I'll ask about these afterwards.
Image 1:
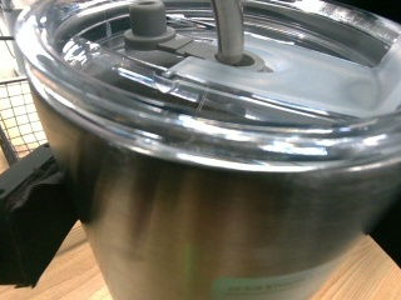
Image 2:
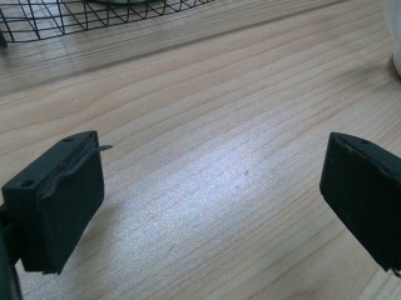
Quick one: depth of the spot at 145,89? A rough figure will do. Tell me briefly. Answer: 151 millimeters or so.
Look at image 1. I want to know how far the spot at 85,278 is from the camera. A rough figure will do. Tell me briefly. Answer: Somewhere near 212 millimeters.
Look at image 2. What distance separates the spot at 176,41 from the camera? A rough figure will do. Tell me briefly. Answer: Estimated at 179 millimeters.
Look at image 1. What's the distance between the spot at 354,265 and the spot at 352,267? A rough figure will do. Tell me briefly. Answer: I'd say 2 millimeters.
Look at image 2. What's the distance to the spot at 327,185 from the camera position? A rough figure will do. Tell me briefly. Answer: Looks like 87 millimeters.
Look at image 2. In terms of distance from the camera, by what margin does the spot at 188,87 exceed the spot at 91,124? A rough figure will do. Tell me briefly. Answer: 25 millimeters.
